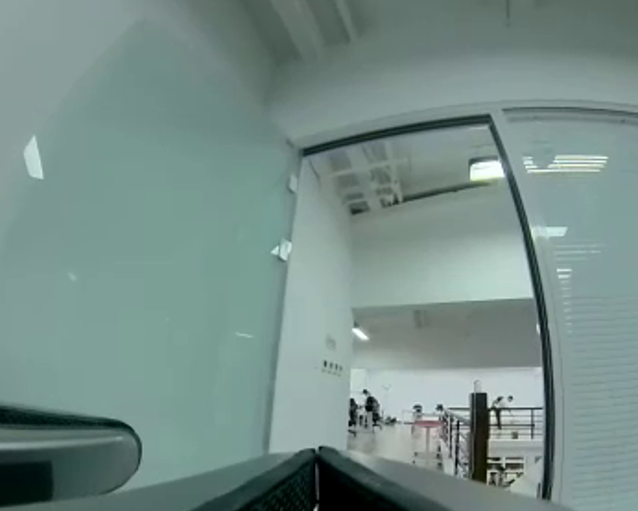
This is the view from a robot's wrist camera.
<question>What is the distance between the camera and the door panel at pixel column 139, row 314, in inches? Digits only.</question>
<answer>32.0</answer>
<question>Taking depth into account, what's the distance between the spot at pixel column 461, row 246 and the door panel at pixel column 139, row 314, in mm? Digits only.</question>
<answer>2632</answer>
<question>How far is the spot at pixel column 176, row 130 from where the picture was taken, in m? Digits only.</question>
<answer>1.102</answer>
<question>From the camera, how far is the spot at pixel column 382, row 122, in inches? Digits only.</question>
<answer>49.4</answer>
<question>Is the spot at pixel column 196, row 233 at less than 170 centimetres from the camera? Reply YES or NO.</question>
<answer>YES</answer>
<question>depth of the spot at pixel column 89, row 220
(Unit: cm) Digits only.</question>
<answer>72.1</answer>
